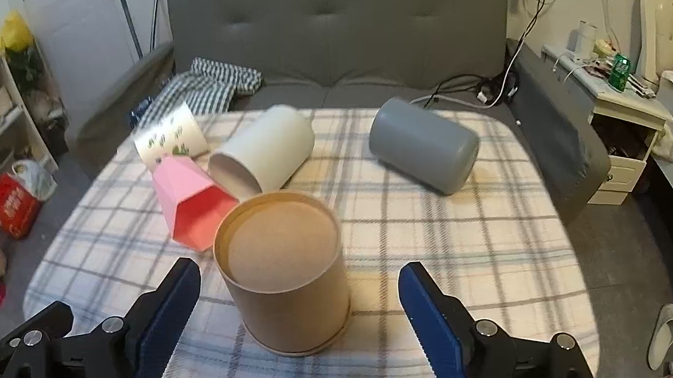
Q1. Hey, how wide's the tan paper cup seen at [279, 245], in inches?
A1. ~2.5 inches.

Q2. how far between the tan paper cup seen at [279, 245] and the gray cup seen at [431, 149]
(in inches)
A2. ~6.9 inches.

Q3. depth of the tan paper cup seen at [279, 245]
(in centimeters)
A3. ~16.8 centimeters.

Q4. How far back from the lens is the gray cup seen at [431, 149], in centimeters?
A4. ~26.4 centimeters.

